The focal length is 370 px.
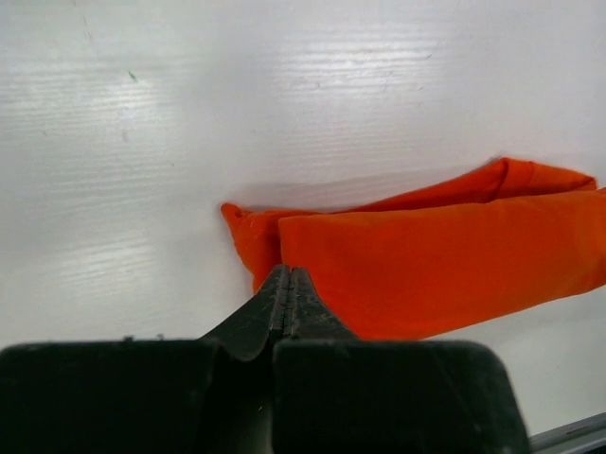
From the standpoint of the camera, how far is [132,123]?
18.3 cm

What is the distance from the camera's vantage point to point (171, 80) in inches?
7.13

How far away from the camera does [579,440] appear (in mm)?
376

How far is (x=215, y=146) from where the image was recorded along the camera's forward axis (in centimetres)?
19.6

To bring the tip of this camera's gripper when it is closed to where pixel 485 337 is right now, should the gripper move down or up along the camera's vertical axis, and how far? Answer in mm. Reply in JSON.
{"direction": "down", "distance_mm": 67}

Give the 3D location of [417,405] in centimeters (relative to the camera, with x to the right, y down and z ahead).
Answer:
(0.9, 1.4, 3.1)

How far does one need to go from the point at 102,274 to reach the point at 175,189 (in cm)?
6.3

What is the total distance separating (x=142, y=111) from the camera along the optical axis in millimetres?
182

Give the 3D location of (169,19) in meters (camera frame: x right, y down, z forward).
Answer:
(-0.064, -0.100, 0.172)

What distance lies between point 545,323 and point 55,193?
1.187ft

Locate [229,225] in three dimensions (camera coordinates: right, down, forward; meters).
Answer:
(-0.042, -0.004, 0.205)

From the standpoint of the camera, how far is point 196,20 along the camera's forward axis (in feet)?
0.575

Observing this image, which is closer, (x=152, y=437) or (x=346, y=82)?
(x=152, y=437)

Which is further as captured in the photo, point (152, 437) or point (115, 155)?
point (115, 155)

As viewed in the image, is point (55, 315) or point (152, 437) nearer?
point (152, 437)

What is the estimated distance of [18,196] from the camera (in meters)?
0.180

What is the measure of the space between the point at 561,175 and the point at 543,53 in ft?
0.268

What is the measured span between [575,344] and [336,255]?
0.906ft

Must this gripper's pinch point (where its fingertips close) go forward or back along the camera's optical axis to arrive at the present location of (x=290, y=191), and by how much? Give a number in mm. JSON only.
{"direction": "forward", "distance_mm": 65}

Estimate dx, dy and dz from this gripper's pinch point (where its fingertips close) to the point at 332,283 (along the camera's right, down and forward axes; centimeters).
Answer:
(2.0, 1.0, 4.0)

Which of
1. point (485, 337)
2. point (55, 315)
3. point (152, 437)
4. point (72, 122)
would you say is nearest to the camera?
point (152, 437)

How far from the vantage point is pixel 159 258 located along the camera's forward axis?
20.8 cm

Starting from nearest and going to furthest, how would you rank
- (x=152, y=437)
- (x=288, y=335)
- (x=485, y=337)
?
1. (x=152, y=437)
2. (x=288, y=335)
3. (x=485, y=337)

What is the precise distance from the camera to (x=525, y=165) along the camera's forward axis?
24.3cm

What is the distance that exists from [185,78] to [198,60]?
11mm

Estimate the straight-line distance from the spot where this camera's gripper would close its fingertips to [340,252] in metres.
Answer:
0.046

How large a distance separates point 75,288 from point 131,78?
11.5 cm
